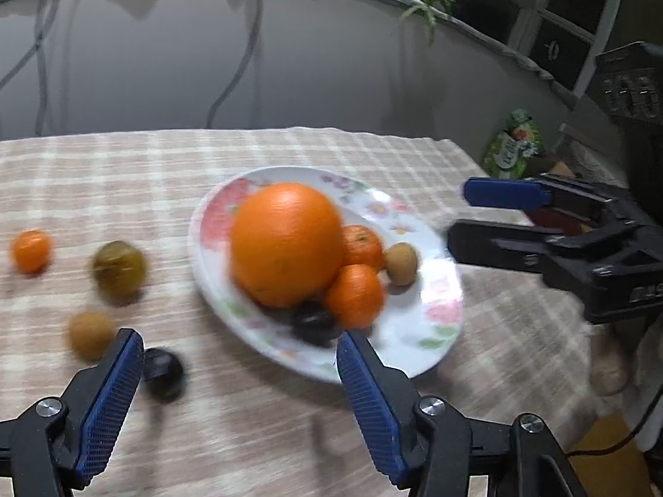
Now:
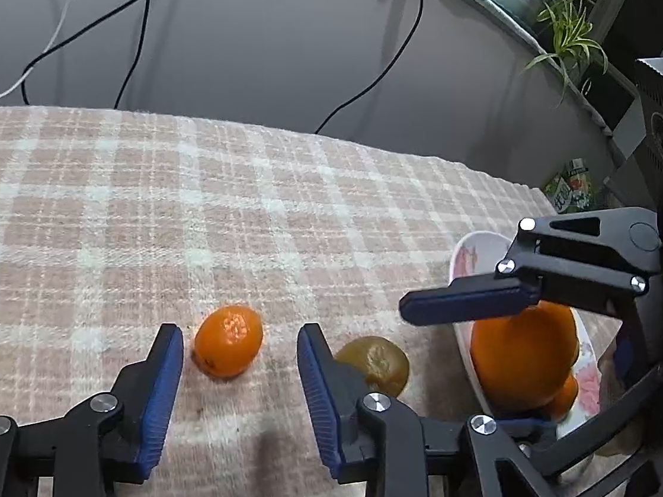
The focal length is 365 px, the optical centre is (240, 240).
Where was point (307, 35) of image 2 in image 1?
[176, 52]
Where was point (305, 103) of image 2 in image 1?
[193, 109]
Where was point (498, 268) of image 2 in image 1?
moved
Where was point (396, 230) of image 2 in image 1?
[207, 181]
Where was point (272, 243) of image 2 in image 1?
[87, 200]
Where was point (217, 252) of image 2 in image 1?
[47, 208]
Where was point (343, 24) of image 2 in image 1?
[205, 35]
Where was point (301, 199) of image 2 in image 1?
[123, 171]
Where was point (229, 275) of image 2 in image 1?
[50, 220]
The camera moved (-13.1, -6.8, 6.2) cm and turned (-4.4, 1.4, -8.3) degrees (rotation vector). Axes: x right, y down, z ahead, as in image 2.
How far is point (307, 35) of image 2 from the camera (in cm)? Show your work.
Same point in image 1: (176, 52)
Lens distortion: too large to triangulate
Depth ≈ 35.5 cm
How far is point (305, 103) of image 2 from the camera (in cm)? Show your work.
Same point in image 1: (193, 109)
Lens distortion: too large to triangulate
Depth ≈ 42.9 cm
